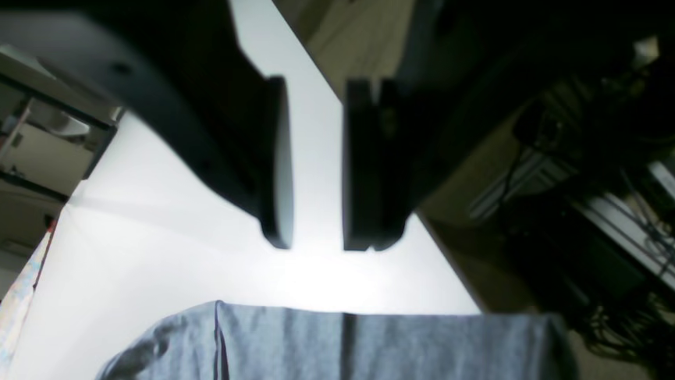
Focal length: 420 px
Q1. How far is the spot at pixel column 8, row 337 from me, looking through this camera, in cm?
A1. About 82.1 centimeters.

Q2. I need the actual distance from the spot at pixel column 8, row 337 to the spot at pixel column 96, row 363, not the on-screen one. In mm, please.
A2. approx 537 millimeters

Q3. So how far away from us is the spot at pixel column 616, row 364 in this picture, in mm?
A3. Maybe 718 millimeters.

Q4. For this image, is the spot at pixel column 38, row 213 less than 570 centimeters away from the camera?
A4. Yes.

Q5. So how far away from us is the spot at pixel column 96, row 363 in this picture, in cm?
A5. The spot at pixel column 96, row 363 sits about 46.0 centimeters away.

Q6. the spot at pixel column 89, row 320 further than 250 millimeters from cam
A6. Yes.

